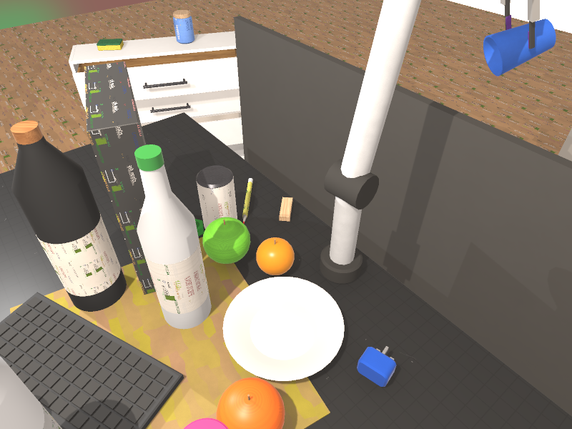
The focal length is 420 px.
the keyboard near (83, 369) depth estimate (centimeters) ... 58.9
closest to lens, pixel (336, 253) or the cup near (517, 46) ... pixel (336, 253)
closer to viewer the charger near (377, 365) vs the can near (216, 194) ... charger
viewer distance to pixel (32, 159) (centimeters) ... 51.5
